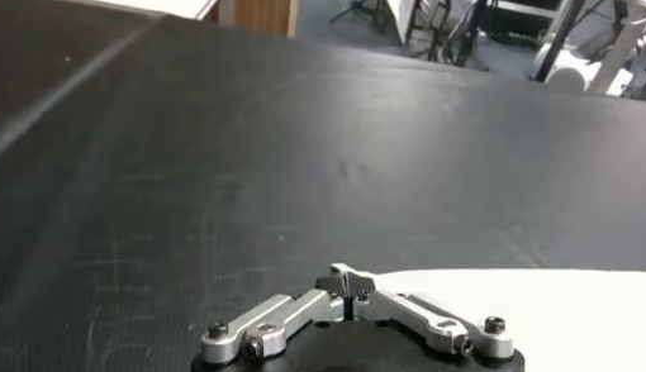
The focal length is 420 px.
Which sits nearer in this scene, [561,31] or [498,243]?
[498,243]

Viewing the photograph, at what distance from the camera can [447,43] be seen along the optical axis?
211.2cm

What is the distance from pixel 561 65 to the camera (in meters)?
2.519

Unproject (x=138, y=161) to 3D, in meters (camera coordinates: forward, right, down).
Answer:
(0.285, -0.126, -0.017)

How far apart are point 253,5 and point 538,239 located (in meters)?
0.926

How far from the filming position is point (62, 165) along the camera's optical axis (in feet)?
0.881

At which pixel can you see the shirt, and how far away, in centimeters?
(580,329), 22.9 centimeters

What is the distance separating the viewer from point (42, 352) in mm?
176

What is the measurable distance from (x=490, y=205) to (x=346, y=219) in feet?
0.397

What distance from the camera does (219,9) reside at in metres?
1.017

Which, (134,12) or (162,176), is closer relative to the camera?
(162,176)

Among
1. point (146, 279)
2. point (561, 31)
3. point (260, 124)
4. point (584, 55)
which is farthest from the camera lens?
point (584, 55)

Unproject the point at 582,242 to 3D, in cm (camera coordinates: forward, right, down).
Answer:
(30.0, 18.9, 4.1)

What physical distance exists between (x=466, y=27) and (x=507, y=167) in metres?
2.031

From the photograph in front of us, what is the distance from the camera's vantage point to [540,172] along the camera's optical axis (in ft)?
1.200

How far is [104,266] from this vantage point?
215mm

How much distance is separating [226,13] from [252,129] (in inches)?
31.97

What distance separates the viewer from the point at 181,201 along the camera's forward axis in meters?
0.261
